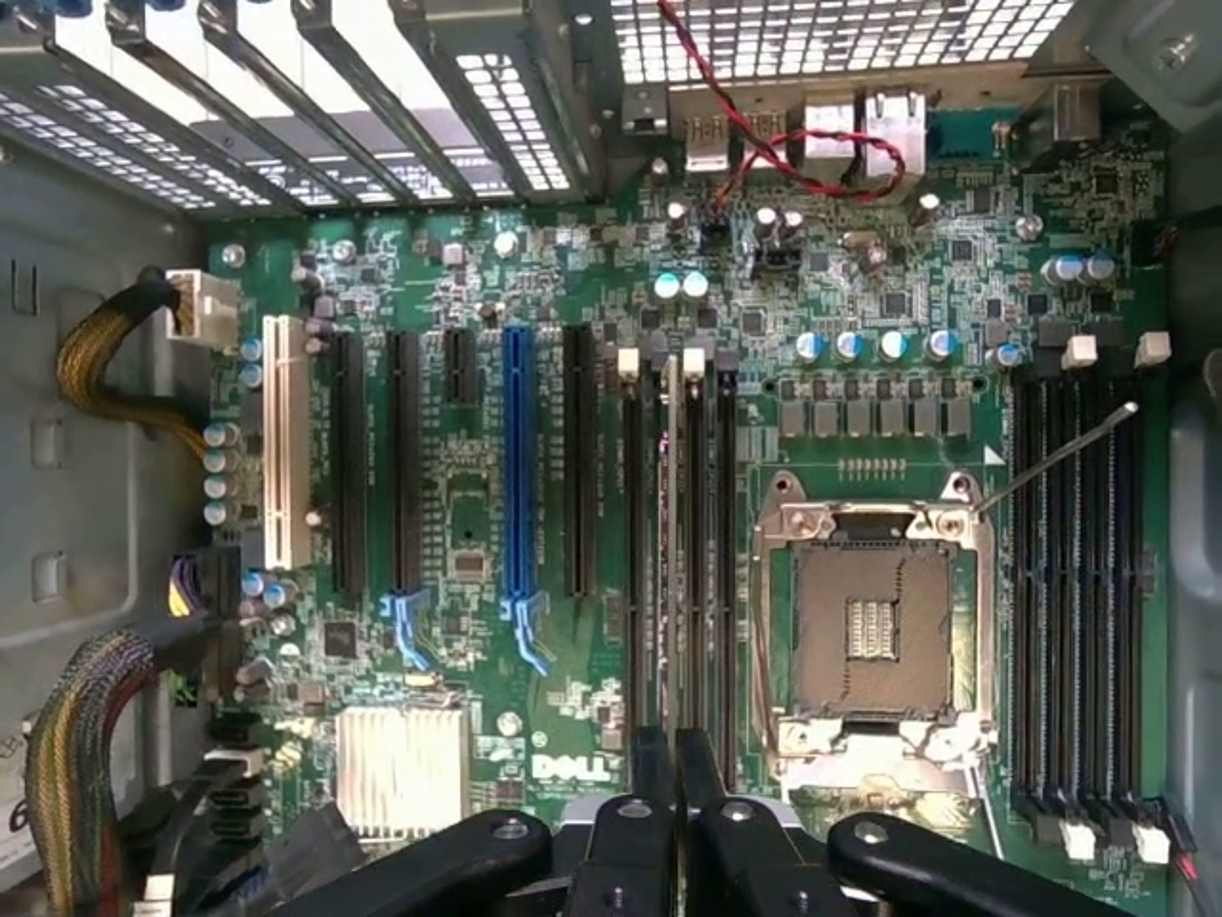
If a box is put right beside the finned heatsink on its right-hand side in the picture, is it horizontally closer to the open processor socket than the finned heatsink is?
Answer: yes
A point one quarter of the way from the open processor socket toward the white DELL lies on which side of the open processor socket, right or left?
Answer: left
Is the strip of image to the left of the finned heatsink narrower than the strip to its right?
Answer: yes
